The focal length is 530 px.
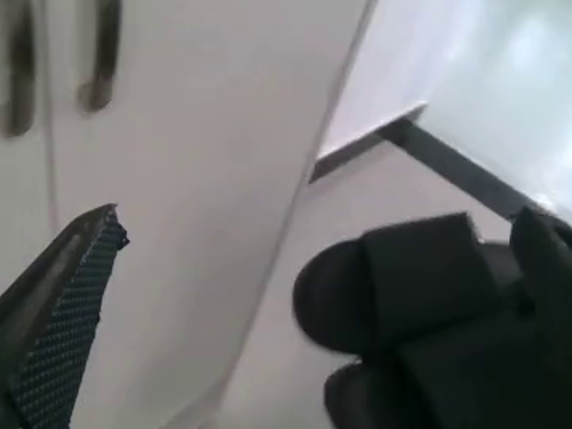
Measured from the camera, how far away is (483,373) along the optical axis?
31.6 cm

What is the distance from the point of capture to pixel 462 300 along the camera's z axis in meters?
0.33

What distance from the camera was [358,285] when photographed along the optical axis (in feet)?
1.18

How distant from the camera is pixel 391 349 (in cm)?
34.3

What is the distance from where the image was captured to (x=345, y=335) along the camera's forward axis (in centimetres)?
35.2

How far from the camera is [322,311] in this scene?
0.36 m

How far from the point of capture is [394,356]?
342 mm

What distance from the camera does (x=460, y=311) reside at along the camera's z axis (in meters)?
0.33

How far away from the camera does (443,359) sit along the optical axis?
0.33 m
